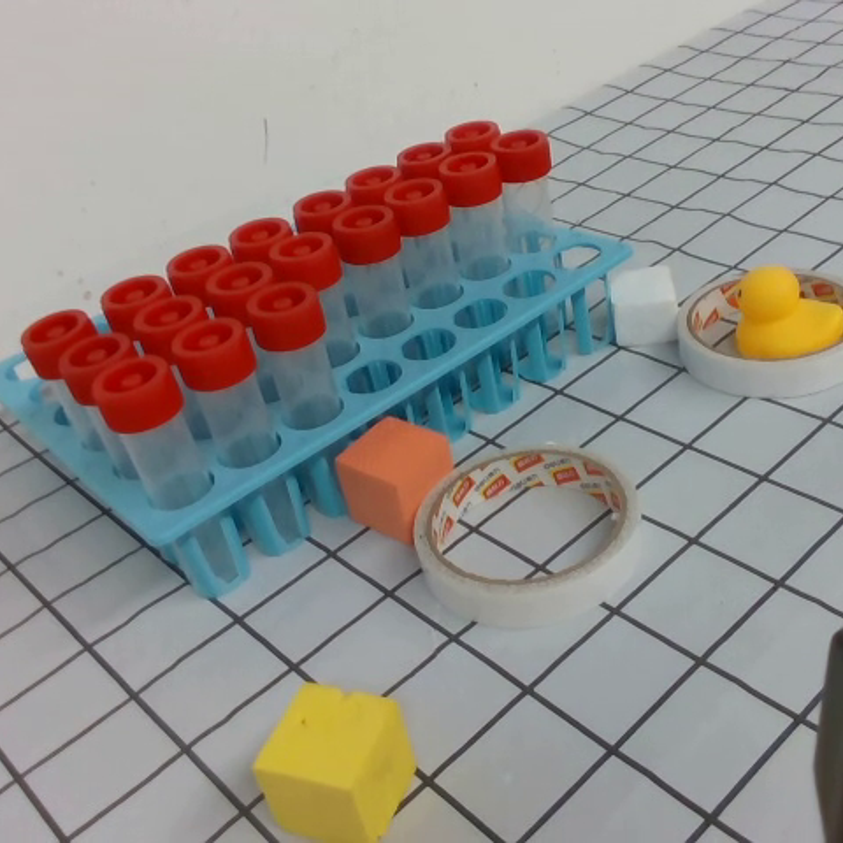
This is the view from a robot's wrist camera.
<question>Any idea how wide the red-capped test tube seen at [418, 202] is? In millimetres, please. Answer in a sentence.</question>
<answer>The real width of the red-capped test tube seen at [418, 202] is roughly 23 millimetres.</answer>
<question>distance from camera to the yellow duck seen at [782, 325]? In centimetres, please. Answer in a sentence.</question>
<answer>The range from the camera to the yellow duck seen at [782, 325] is 50 centimetres.</answer>
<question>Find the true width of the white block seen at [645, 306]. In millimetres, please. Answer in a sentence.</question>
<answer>Width-wise, the white block seen at [645, 306] comes in at 31 millimetres.</answer>
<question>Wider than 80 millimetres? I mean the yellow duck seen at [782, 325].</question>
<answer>no</answer>
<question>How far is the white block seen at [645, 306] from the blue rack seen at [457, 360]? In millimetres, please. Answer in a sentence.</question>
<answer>The blue rack seen at [457, 360] lies at a distance from the white block seen at [645, 306] of about 118 millimetres.</answer>
